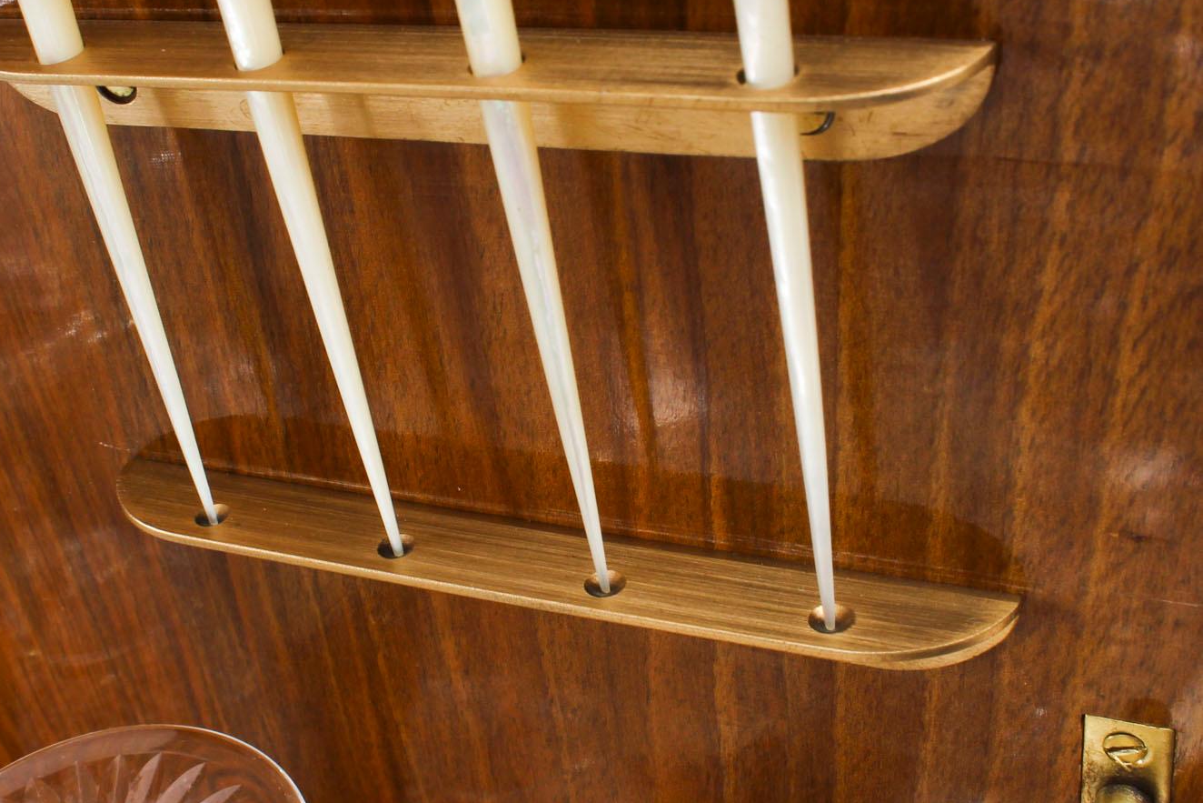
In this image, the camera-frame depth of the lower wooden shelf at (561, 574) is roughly 22.0 cm.
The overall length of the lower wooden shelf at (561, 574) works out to 9.9 cm.
